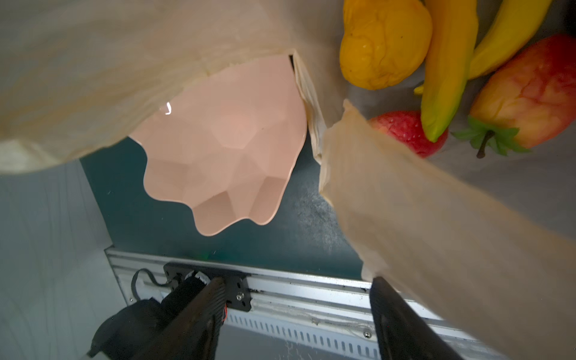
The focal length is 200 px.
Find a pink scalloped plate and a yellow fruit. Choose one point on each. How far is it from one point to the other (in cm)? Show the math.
Pink scalloped plate: at (220, 141), depth ~ 27.8 cm
Yellow fruit: at (387, 26), depth ~ 14.1 cm
Offset in the image plane ~ 17.5 cm
Depth offset = 27.8 - 14.1 = 13.7 cm
Distance = sqrt(offset in the image plane**2 + depth offset**2) = sqrt(17.5**2 + 13.7**2) = 22.2 cm
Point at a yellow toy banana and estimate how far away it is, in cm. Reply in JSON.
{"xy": [454, 19], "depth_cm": 14.2}
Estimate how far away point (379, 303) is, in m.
0.082
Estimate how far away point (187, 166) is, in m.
0.274
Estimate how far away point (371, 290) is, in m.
0.088
